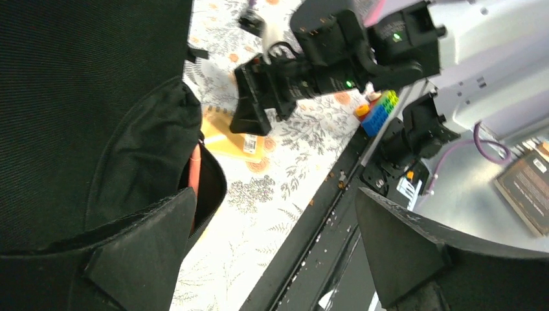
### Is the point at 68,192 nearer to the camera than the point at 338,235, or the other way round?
The point at 68,192.

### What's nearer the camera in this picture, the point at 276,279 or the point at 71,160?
The point at 71,160.

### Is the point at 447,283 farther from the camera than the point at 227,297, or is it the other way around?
The point at 227,297.

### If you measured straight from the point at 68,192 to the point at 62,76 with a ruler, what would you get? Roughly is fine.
77 mm.

